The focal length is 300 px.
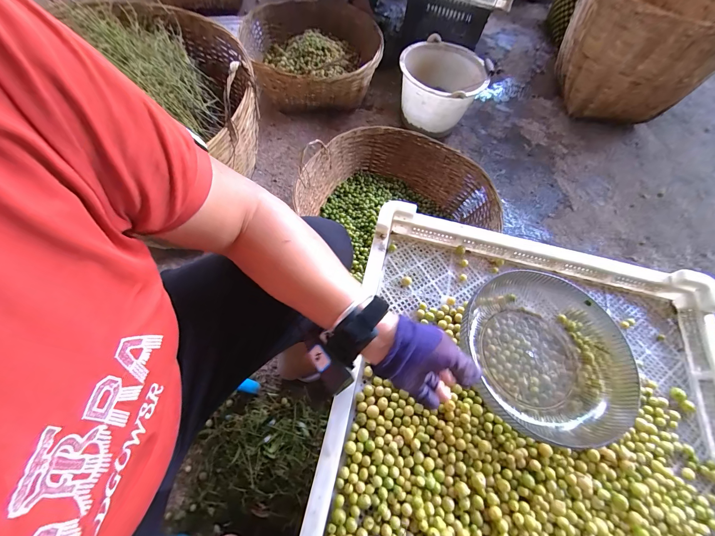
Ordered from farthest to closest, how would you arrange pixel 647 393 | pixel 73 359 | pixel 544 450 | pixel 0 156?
pixel 647 393
pixel 544 450
pixel 73 359
pixel 0 156

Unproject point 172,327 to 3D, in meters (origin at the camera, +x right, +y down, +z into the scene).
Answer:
(-0.162, 0.052, 0.264)

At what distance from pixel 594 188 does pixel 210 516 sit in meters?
1.507

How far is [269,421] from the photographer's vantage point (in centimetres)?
66.9

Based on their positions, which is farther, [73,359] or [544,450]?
[544,450]

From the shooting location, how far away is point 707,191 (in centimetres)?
112.5

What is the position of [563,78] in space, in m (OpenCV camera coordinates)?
(0.861, -0.792, 1.261)

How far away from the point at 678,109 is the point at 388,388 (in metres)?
1.805

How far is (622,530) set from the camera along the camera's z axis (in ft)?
1.282

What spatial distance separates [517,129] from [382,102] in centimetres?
56.6

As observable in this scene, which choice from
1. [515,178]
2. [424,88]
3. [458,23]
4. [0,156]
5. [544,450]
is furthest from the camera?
[458,23]

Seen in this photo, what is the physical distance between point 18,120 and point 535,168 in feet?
4.339

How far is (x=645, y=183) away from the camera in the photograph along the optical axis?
1144 mm

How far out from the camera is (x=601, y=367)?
0.470 metres

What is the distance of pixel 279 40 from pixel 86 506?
149.6 centimetres

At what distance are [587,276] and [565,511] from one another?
378 mm

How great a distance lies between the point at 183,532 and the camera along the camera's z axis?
59.8 centimetres

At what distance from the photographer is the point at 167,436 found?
287 millimetres

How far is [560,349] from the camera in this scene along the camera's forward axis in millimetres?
486

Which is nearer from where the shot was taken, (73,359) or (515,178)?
(73,359)

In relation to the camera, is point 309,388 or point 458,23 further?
point 458,23

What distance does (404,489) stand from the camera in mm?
392

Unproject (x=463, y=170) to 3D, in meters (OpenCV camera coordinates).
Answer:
(0.316, -0.292, 0.902)
